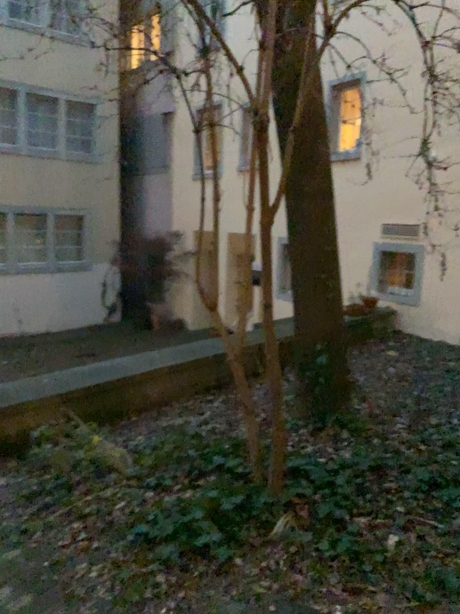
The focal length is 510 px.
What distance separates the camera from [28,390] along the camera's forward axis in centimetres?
377

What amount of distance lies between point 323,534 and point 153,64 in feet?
8.82

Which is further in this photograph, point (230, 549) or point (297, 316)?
point (297, 316)

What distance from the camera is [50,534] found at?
8.20 feet

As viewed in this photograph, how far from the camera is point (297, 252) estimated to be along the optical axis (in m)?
3.47

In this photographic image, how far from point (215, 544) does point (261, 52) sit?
2064mm

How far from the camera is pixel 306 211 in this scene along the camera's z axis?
11.2 feet

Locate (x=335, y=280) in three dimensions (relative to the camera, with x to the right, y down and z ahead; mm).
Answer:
(728, -134, 3514)

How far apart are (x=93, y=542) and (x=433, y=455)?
196 centimetres

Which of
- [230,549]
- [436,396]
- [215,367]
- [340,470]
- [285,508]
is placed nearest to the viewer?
[230,549]

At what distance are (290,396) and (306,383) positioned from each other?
149 mm

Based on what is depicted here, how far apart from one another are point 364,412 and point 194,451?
42.8 inches

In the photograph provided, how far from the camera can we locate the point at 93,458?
3.20 meters

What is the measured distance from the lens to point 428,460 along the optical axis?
299cm

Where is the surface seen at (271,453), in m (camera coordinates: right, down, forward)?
(0.21, 0.79, 2.64)

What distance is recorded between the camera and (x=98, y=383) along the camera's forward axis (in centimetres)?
405

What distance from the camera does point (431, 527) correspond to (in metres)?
2.47

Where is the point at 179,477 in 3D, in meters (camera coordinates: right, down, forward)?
(-0.28, 0.99, 2.88)

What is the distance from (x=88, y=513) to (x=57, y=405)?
4.16 feet

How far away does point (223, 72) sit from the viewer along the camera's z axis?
2520 mm

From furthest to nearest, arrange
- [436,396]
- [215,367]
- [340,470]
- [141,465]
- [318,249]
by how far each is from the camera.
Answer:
[215,367] > [436,396] > [318,249] > [141,465] > [340,470]

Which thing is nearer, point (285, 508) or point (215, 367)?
point (285, 508)

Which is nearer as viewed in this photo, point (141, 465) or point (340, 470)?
point (340, 470)
